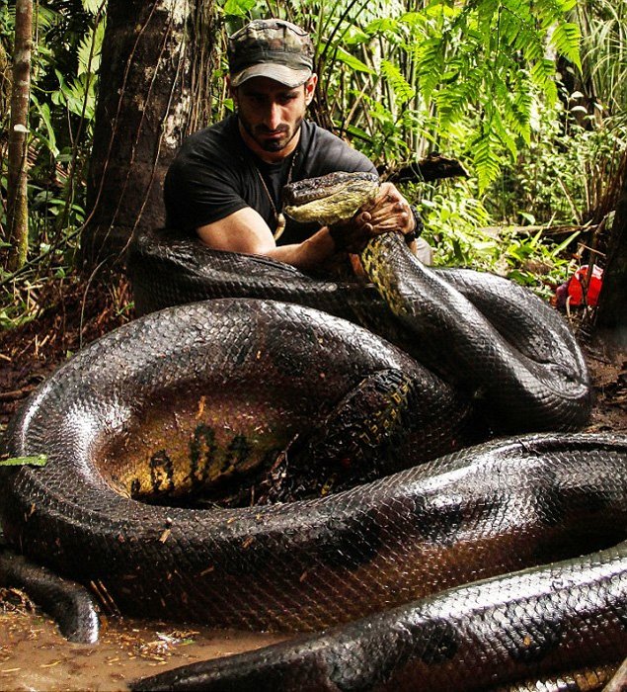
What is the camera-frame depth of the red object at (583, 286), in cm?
677.7
